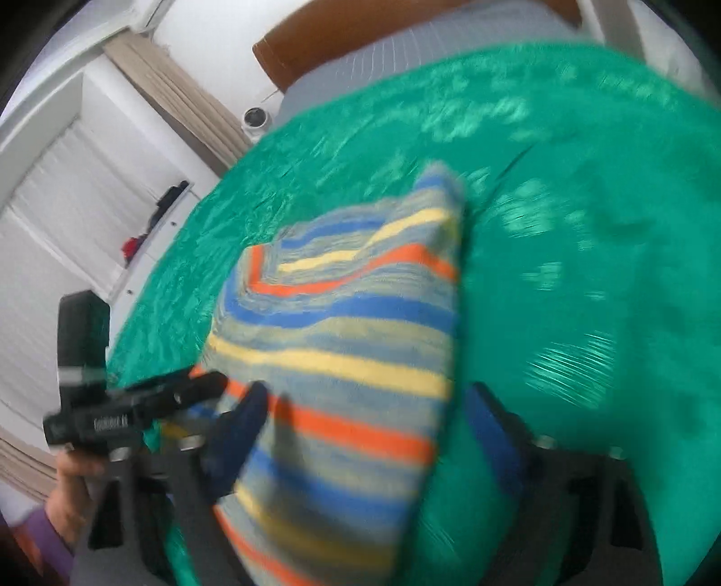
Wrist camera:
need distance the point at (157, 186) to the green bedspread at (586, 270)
106.2 inches.
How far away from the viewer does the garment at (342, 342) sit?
4.4 inches.
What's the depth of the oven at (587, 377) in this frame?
This image doesn't seem to have an oven in it.
